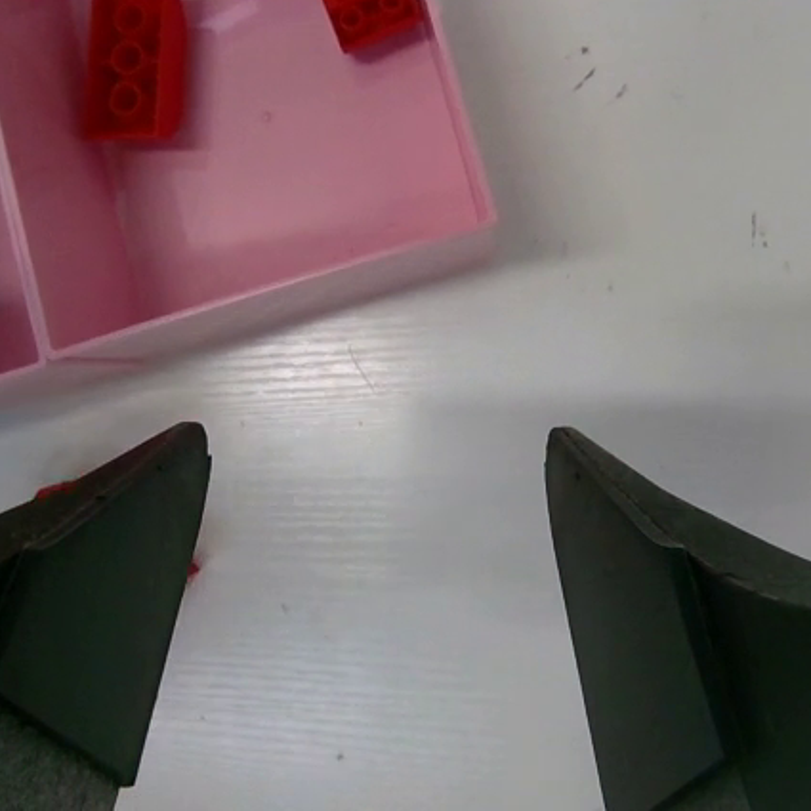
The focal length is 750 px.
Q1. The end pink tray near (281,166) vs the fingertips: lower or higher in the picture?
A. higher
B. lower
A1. A. higher

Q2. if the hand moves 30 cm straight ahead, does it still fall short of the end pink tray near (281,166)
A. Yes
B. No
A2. B. No

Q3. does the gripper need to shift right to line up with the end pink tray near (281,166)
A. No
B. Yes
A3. A. No

